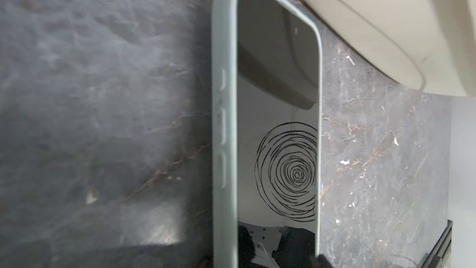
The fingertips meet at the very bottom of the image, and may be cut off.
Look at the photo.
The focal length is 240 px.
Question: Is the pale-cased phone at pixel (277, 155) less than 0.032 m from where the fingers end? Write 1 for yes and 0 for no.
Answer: 0

